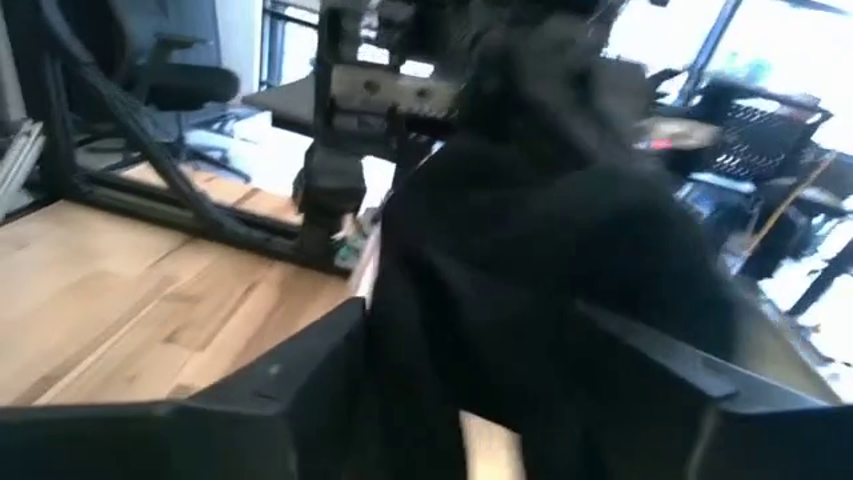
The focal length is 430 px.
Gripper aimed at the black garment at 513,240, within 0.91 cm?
no
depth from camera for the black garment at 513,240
11.0 cm
